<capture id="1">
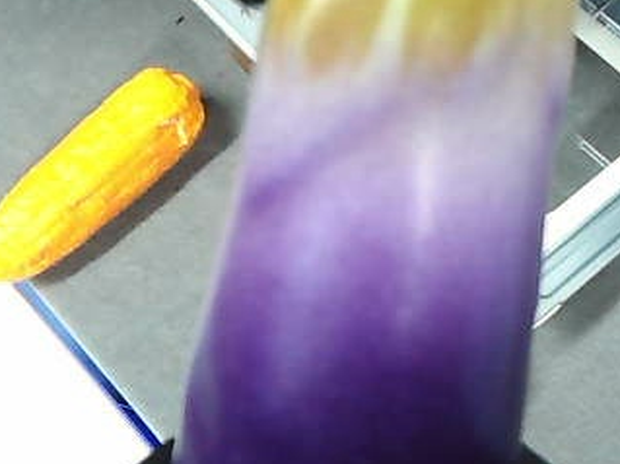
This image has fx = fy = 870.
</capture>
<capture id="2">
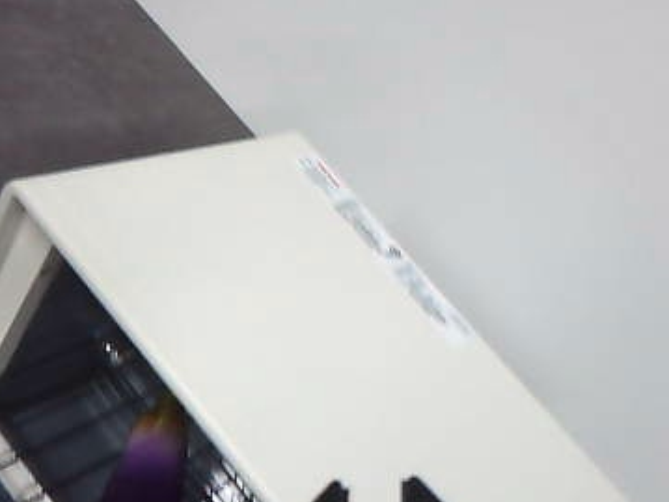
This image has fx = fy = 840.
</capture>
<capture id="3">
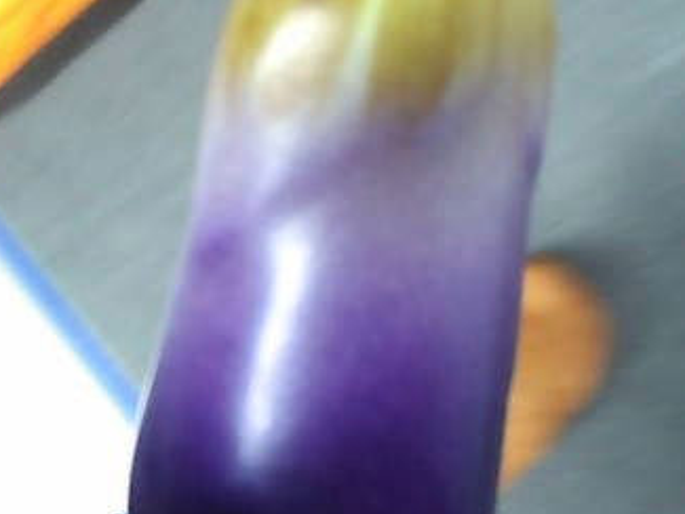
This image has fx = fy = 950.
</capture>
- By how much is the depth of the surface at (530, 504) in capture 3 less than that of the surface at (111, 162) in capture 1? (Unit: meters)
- 0.099 m
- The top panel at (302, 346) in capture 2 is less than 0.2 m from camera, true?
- No
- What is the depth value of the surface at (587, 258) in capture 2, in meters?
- 0.698 m
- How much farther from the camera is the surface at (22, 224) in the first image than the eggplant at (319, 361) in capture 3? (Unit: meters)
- 0.343 m
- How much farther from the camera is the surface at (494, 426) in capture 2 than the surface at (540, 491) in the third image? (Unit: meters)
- 0.110 m
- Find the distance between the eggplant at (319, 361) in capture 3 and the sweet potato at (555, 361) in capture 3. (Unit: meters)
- 0.229 m
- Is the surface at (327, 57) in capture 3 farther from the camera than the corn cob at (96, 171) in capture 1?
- No
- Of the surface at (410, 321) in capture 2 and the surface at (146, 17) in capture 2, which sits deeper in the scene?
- The surface at (146, 17) in capture 2
